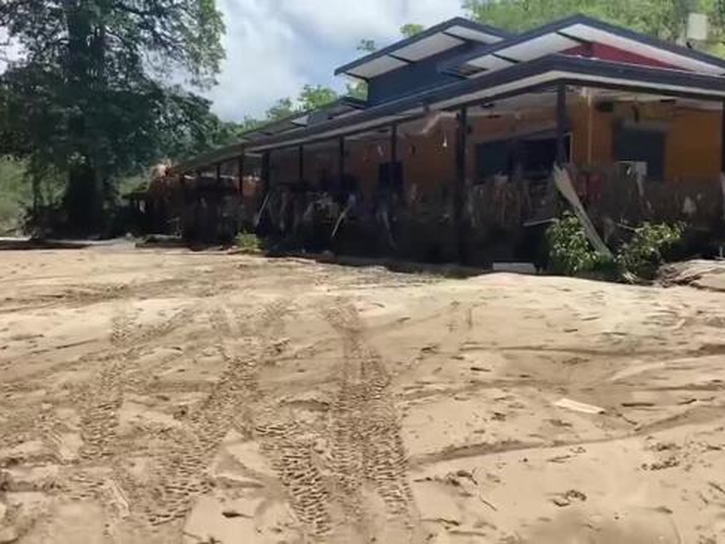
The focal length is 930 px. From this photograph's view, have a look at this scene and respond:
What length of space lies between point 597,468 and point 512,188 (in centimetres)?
906

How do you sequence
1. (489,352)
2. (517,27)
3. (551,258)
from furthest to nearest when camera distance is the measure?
(517,27) > (551,258) > (489,352)

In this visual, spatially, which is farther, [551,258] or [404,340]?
[551,258]

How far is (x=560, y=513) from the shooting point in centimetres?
373

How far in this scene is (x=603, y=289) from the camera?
8795 millimetres

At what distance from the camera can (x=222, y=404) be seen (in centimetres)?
501

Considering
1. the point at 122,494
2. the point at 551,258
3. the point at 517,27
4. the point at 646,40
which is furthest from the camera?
the point at 517,27

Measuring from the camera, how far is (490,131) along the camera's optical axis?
55.8ft

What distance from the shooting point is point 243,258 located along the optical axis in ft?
53.8

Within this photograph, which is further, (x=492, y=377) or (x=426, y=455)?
(x=492, y=377)

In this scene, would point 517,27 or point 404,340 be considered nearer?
point 404,340

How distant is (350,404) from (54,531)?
181cm

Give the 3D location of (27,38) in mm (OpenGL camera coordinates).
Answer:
(-11197, 7820, -31675)

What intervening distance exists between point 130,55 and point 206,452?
30.4 metres

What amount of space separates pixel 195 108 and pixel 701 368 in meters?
29.7

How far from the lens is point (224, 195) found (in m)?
26.7

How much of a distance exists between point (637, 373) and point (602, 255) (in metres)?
5.70

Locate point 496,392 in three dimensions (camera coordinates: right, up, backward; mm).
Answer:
(732, -659, -5084)

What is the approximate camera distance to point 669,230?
11442 mm

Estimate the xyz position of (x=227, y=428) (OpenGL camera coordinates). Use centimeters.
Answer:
(-66, -77, -461)

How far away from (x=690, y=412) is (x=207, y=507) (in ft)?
8.36

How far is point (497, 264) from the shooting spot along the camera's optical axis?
41.5 ft

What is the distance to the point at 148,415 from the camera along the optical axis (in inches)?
191
